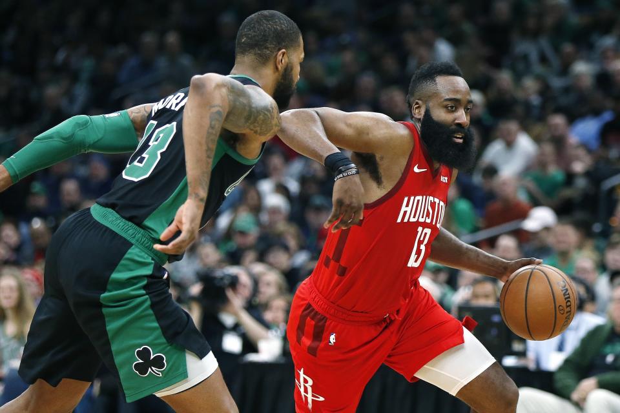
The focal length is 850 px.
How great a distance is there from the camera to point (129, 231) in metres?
3.50

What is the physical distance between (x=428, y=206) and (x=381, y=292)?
1.63 ft

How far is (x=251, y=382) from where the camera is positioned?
22.8ft

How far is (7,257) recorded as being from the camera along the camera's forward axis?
10.8 m

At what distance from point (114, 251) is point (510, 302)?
2.24 metres

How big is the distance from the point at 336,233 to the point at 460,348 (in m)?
0.91

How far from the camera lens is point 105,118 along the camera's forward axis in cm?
399

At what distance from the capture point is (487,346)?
6117 mm

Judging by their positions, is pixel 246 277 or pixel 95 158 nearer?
pixel 246 277

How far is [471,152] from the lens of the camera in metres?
4.39

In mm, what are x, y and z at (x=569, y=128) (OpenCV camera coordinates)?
(3322, -997, 10891)

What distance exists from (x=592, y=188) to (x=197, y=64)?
299 inches

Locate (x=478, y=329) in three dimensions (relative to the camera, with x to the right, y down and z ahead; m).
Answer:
(1.22, 0.89, 6.12)

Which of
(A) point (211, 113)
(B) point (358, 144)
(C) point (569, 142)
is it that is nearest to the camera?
(A) point (211, 113)

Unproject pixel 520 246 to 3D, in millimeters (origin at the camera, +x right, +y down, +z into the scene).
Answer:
(2318, 438, 9375)

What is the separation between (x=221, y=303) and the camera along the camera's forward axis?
7230mm

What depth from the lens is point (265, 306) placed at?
8281mm

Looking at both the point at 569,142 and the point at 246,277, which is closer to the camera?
the point at 246,277

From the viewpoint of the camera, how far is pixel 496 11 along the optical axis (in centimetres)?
1299

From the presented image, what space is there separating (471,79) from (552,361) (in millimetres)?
6408

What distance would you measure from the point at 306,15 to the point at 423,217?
37.0 feet

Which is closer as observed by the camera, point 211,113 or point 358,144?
point 211,113

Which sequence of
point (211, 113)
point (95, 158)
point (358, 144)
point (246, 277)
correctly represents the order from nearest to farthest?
point (211, 113) → point (358, 144) → point (246, 277) → point (95, 158)
